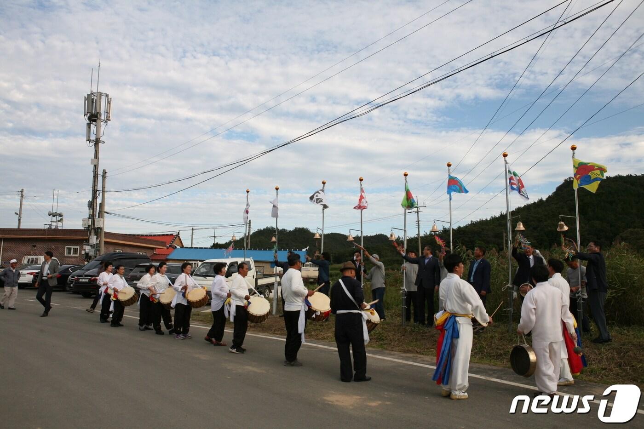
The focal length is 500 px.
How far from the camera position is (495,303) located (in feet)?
39.5

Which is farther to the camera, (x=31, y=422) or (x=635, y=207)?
(x=635, y=207)

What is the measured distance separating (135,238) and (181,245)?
808 inches

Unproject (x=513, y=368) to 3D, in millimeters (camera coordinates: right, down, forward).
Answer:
(2640, 2135, 6848)

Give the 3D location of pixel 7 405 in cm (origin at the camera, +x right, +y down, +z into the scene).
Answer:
(-373, 226, 588)

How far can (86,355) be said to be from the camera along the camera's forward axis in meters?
8.99

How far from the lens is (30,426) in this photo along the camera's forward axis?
17.0ft

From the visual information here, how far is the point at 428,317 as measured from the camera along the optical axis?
1145 cm

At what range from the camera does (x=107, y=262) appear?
1462cm

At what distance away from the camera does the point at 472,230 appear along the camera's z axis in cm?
3672

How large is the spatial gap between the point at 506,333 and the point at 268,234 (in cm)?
7077

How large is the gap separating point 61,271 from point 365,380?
23.8m

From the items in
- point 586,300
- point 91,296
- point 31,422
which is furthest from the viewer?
point 91,296

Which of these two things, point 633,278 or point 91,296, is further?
point 91,296

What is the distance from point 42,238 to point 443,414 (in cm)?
4665

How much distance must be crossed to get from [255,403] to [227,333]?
22.2 feet

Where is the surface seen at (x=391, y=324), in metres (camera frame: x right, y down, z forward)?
(1.68, 2.67, 12.04)

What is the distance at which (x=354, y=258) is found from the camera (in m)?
14.0

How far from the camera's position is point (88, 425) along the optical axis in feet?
17.2

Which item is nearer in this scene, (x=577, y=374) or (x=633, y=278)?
(x=577, y=374)

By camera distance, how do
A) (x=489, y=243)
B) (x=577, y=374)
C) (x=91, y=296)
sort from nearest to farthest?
(x=577, y=374), (x=91, y=296), (x=489, y=243)

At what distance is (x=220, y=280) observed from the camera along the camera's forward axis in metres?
10.8

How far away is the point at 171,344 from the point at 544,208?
110 ft
